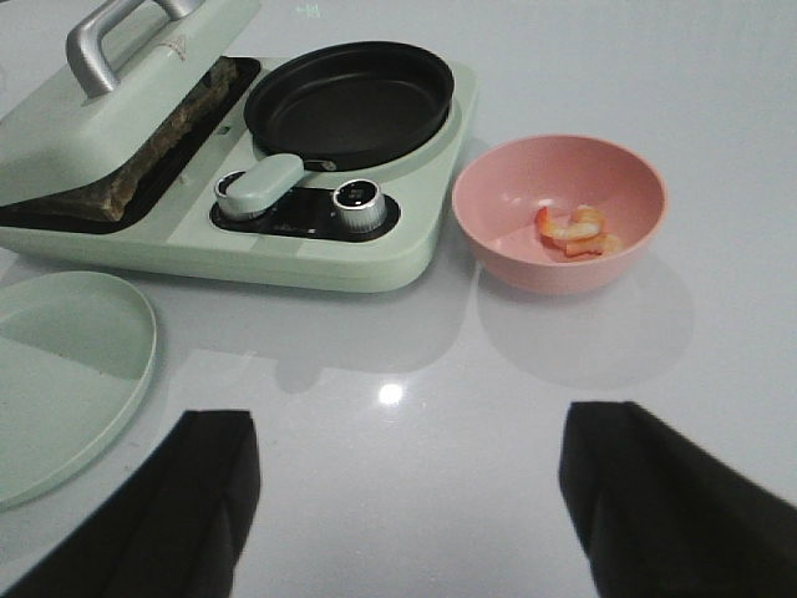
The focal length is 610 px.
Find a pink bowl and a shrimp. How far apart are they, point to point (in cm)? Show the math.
Pink bowl: at (561, 268), depth ≈ 35.0 cm
Shrimp: at (575, 232), depth ≈ 40.8 cm
Gap in the image plane ≈ 3.6 cm
Depth gap = 40.8 − 35.0 = 5.8 cm
Distance = √(gap in the image plane² + depth gap²) = √(3.6² + 5.8²) = 6.8 cm
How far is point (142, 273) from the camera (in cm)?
47.9
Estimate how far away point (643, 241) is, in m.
0.35
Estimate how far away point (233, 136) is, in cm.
49.1
